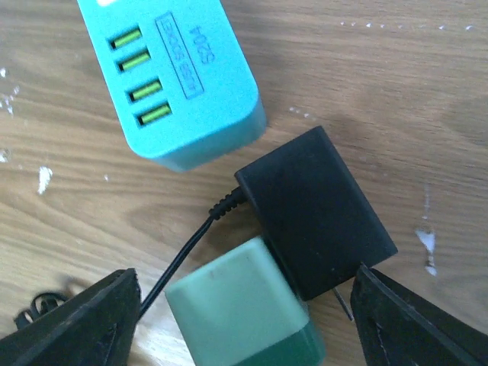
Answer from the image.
- Based on the photo, which is closer to the gripper's fingertips: the black plug or the teal power strip?
- the black plug
- The green block at x=239, y=316 doesn't move. Which direction in the frame, up or down, does the black plug have to travel to reach it?
- down
- Quick one: in the image, is the green block at x=239, y=316 right of the black plug or left of it?
- left
